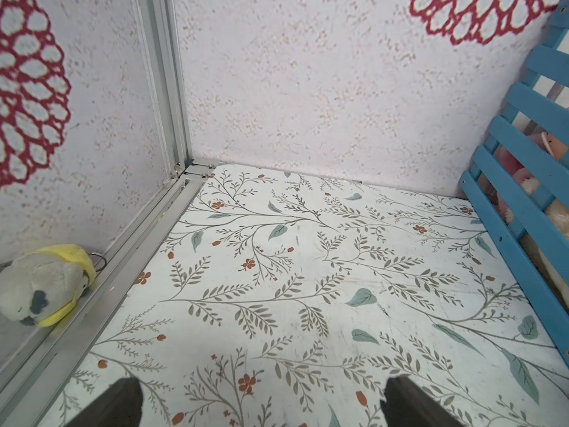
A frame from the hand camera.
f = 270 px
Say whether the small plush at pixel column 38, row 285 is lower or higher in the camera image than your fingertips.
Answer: higher
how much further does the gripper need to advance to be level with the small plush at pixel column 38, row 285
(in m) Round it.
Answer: 0.12
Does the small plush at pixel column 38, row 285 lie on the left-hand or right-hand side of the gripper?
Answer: left
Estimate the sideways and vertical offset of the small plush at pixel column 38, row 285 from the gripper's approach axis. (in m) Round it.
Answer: left by 0.19, then down by 0.05
